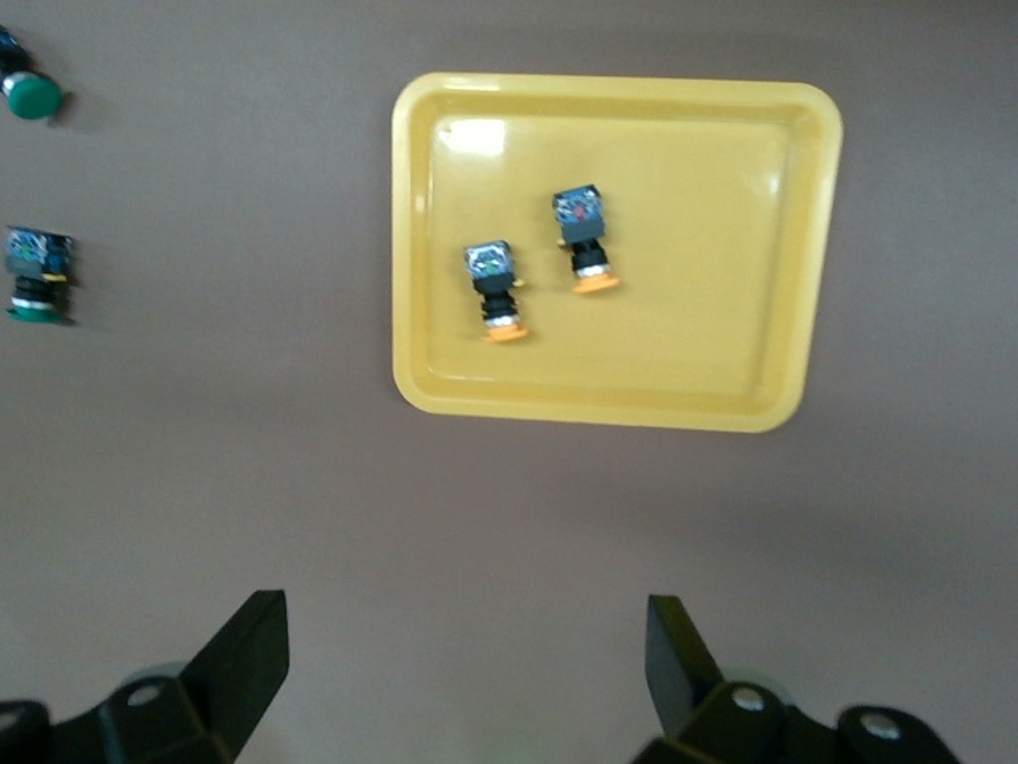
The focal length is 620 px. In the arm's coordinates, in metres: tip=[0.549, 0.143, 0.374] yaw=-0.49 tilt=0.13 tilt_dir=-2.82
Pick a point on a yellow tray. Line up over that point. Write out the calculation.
Yellow tray: pixel (711, 174)
Going straight down, the gripper lands at: (534, 362)
Error right in the picture: about 0.141 m
Error up in the picture: about 0.151 m
Picture right, in the arm's axes = (cos(yaw), sin(yaw)) = (cos(-0.49), sin(-0.49)) = (0.882, -0.471)
Picture up, in the arm's axes = (-sin(yaw), cos(yaw)) = (0.471, 0.882)
Move = error right * picture right + error up * picture up = 0.141 * (0.882, -0.471) + 0.151 * (0.471, 0.882) = (0.195, 0.067) m
Goal = tip + move = (0.549, 0.143) + (0.195, 0.067) = (0.744, 0.210) m
Length of the move = sqrt(0.195^2 + 0.067^2) = 0.206 m
Lined up already (within 0.02 m)? 0.206 >= 0.02, so no
